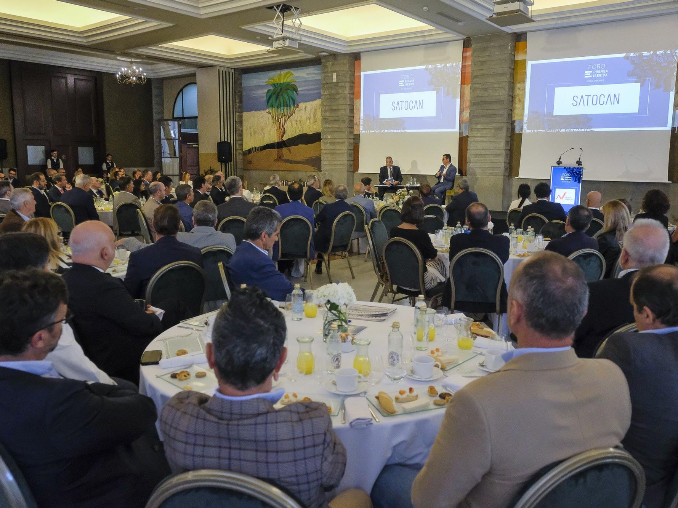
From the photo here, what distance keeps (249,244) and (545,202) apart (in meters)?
5.18

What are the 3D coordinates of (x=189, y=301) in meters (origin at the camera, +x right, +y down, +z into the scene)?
(-1.01, 0.32, 3.65)

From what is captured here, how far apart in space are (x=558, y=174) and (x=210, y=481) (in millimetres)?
11229

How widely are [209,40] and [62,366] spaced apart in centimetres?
1491

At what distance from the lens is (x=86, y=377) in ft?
7.42

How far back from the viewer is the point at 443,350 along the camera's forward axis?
2.60 meters

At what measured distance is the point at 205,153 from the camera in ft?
57.8

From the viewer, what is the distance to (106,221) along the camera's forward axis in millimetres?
10321

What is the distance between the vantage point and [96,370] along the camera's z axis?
2.30 meters

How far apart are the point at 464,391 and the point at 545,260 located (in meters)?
0.48

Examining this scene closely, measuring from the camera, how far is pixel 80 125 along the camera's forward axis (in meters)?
17.6

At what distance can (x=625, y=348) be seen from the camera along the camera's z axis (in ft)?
5.99

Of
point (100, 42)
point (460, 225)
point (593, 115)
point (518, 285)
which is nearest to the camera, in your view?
point (518, 285)

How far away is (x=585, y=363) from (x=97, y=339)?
234 cm

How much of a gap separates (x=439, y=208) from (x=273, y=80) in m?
9.88

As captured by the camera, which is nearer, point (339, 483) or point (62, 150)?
point (339, 483)

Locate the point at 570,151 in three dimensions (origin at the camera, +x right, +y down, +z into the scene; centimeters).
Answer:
(482, -214, 1103)

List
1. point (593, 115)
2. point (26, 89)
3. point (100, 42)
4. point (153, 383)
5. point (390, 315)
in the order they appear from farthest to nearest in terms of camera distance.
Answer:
point (26, 89) > point (100, 42) > point (593, 115) > point (390, 315) > point (153, 383)

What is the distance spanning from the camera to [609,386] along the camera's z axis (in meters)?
1.46

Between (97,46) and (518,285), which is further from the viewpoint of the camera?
(97,46)

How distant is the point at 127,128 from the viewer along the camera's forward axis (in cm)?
1881

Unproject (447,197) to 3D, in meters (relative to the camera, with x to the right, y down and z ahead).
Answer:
(2.62, -1.37, 12.91)

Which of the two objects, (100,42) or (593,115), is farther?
(100,42)
